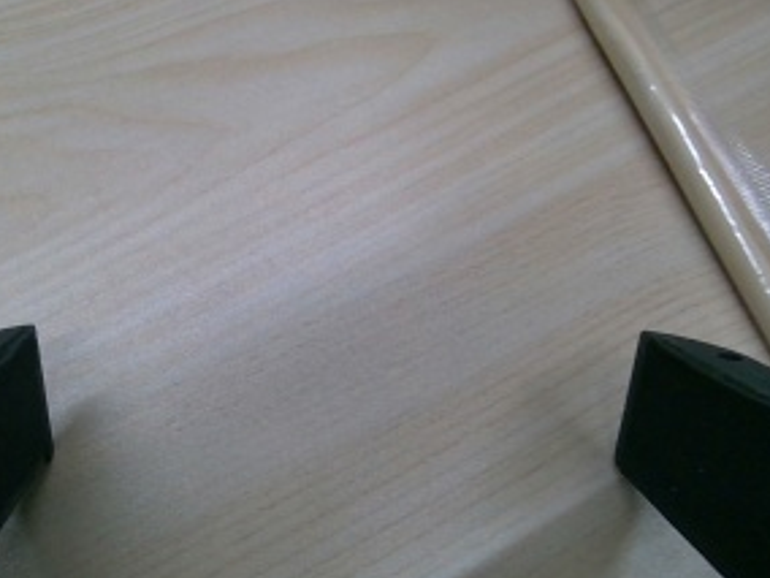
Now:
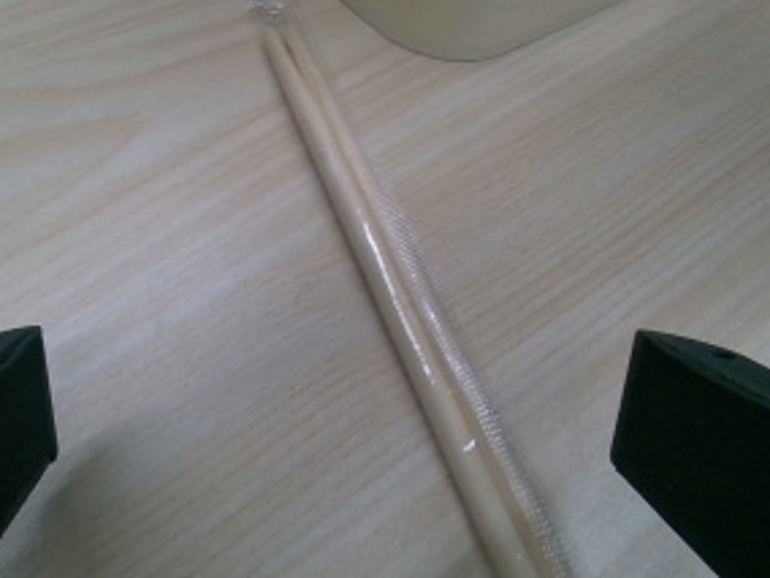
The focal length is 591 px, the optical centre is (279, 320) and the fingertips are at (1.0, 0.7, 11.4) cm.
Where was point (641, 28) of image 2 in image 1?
out of view
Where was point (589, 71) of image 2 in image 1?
out of view
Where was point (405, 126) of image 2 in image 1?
[719, 54]
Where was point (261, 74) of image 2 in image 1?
out of view
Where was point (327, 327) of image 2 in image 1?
[650, 249]
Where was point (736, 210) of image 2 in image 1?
out of view
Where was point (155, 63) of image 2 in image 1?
out of view
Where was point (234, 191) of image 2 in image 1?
[540, 109]
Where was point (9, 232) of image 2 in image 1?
[319, 131]
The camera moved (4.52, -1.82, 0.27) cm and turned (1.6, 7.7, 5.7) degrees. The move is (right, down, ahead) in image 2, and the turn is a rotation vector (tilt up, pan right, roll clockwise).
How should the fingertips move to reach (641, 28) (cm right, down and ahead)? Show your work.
Match in image 1: out of view, so can't triangulate
Depth by eye ≈ 17.3 cm
Right of the camera ≈ 10.7 cm
Down from the camera ≈ -8.7 cm
From the fingertips = (right, down, depth) - fingertips = (10.7, -8.7, 17.3) - (1.0, 0.7, 11.4) = (9.7, -9.4, 5.9) cm
Between the fingers? no
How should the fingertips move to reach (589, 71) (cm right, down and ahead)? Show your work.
Match in image 1: out of view, so can't triangulate
Depth by eye ≈ 16.3 cm
Right of the camera = (x - centre x) · depth / focal length = (589 - 279) · 16.3 / 591 = 8.5 cm
Down from the camera = (y - centre y) · depth / focal length = (71 - 320) · 16.3 / 591 = -6.9 cm
From the fingertips = (right, down, depth) - fingertips = (8.5, -6.9, 16.3) - (1.0, 0.7, 11.4) = (7.5, -7.6, 4.9) cm
Between the fingers? no
